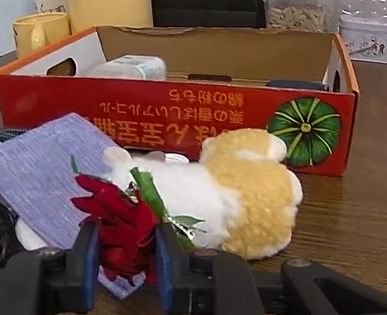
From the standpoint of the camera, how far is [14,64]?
15.88 inches

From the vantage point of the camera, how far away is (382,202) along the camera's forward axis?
1.005 ft

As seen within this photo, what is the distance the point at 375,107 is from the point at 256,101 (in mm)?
226

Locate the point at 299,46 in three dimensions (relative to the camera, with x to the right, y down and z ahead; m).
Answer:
(0.136, -0.136, 0.513)

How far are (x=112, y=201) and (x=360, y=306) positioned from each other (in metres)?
0.09

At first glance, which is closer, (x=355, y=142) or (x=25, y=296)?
(x=25, y=296)

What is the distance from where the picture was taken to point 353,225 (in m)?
0.28

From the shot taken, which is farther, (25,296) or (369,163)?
(369,163)

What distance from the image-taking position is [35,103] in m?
0.38

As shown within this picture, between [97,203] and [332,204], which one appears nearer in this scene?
[97,203]

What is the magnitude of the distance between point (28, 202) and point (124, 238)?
14.3cm

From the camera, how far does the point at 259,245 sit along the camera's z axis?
9.31 inches

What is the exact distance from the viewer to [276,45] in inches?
20.51

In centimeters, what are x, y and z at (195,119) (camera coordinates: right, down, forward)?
(0.1, -3.1, 34.4)

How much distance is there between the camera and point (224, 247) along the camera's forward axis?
0.770 ft

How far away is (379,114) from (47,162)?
1.189ft

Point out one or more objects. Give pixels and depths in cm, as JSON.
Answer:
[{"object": "open red cardboard box", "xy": [178, 113], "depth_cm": 34.6}]

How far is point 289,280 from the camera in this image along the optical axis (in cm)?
8.7
